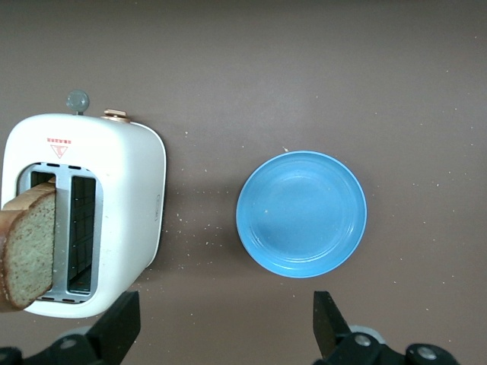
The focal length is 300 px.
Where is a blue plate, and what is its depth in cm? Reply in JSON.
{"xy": [301, 207], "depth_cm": 46.5}
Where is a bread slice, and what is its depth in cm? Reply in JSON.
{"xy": [27, 217], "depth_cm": 26.2}
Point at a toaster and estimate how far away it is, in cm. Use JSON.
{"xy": [105, 160], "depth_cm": 29.7}
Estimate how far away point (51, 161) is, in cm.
29.7
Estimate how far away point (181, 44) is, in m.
0.43
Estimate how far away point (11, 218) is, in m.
0.25
